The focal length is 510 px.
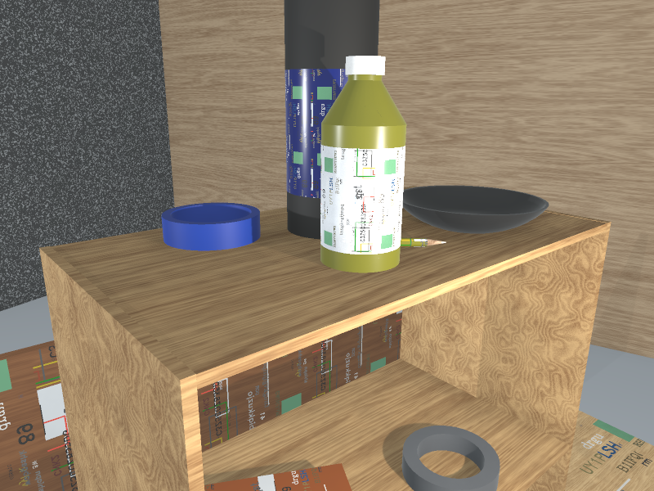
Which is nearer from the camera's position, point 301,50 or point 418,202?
point 301,50

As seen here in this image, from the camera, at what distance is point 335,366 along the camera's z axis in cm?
130.8

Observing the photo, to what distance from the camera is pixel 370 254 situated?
15.76 inches

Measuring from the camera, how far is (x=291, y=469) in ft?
1.974

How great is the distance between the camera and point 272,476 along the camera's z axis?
1.766 feet

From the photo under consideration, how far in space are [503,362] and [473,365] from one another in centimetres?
5.1

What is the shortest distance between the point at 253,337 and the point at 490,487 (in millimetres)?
395

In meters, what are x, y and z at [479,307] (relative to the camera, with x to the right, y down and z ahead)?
(0.212, 0.086, 0.713)

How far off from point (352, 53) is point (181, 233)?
8.60 inches

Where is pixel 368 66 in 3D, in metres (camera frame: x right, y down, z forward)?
(0.030, -0.131, 0.377)

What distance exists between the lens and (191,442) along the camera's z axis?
0.265 metres

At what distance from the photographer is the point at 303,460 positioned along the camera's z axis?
61.7cm

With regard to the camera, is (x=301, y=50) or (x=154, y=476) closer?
(x=154, y=476)

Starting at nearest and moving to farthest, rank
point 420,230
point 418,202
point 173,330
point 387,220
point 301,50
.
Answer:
1. point 173,330
2. point 387,220
3. point 301,50
4. point 420,230
5. point 418,202

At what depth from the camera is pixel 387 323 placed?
1.396 metres

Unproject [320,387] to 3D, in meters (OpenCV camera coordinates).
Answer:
(-0.017, 0.356, 1.290)

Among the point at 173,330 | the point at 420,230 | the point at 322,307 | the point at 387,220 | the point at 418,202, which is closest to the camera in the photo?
the point at 173,330

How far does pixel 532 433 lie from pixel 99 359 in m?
0.550

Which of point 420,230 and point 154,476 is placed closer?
point 154,476

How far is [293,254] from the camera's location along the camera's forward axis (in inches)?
17.58

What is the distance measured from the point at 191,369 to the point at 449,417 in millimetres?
525

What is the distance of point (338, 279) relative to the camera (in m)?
0.389

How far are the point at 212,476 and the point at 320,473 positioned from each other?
134mm
